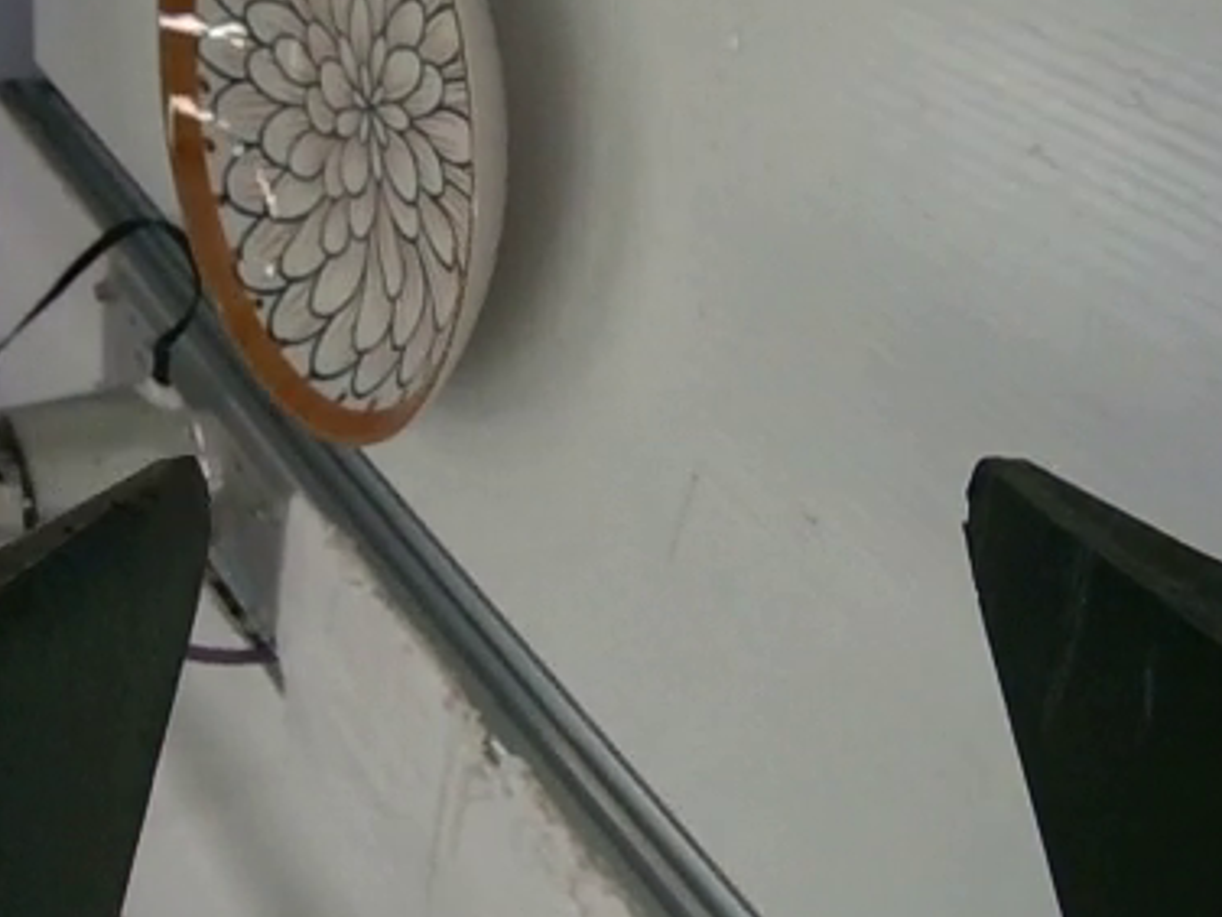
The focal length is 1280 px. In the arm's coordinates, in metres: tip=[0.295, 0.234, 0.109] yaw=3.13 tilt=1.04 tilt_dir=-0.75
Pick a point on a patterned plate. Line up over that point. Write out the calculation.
Patterned plate: at (333, 76)
Where the gripper would land: (1123, 328)
Error right in the picture ≈ -0.265 m
Error up in the picture ≈ 0.034 m
Picture right, in the arm's axes = (cos(yaw), sin(yaw)) = (cos(3.13), sin(3.13)) = (-1.000, 0.012)
Picture up, in the arm's axes = (-sin(yaw), cos(yaw)) = (-0.012, -1.000)
Move = error right × picture right + error up × picture up = -0.265 × (-1.000, 0.012) + 0.034 × (-0.012, -1.000) = (0.265, -0.037) m
Goal = tip + move = (0.295, 0.234) + (0.265, -0.037) = (0.560, 0.197) m
Distance to move = √(0.265² + (-0.037)²) = 0.268 m
Already lined up (within 0.02 m)? 0.268 ≥ 0.02, so no
